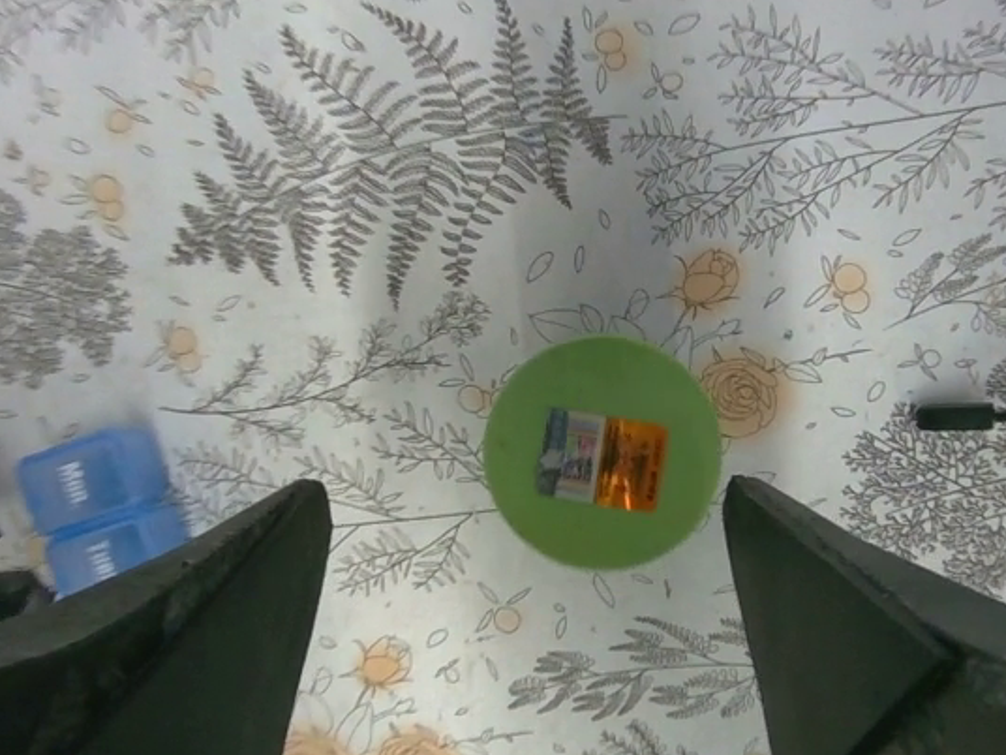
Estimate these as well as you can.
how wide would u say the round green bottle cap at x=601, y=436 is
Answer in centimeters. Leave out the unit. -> 4.9
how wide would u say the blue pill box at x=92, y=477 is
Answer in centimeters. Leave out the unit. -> 2.7
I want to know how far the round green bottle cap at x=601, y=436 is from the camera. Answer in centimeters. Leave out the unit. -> 16.9
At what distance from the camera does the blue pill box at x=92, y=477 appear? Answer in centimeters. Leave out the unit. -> 26.8
